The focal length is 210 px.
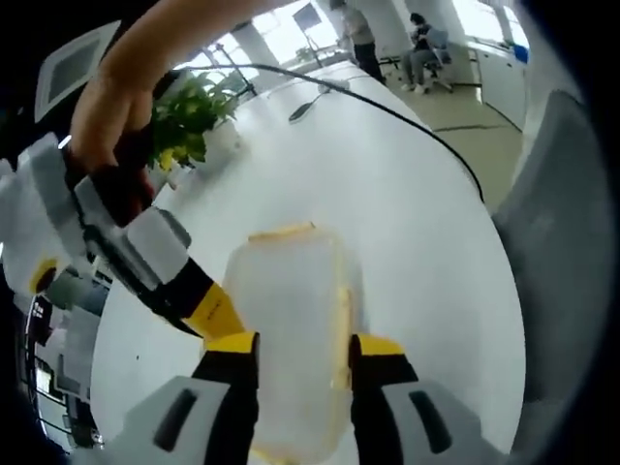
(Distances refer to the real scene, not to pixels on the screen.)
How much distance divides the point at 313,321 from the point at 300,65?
3.331m

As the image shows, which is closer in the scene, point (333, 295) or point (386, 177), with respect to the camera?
point (333, 295)

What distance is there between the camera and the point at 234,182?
44.8 centimetres

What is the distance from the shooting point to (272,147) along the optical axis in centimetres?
47.2

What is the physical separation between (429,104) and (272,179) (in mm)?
2345

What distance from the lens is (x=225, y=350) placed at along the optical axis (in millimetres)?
80

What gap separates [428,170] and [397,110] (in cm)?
22.9

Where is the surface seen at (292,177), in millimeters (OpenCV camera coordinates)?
(-25, -110, 349)

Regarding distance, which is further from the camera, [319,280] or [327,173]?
[327,173]

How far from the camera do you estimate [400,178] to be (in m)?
0.243

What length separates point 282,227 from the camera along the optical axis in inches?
11.25

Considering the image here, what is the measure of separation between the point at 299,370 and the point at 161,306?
0.134m

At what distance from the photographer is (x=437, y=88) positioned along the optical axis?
1739mm

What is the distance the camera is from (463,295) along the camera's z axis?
0.137 meters

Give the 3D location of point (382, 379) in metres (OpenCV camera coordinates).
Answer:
(0.032, 0.058, 0.067)

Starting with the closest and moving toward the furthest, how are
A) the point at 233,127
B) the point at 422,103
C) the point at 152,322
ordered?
the point at 152,322
the point at 233,127
the point at 422,103

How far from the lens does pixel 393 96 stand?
0.404m

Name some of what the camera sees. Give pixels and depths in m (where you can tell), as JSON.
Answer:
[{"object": "white table", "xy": [417, 223], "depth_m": 0.198}, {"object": "clear plastic food container", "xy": [289, 329]}]
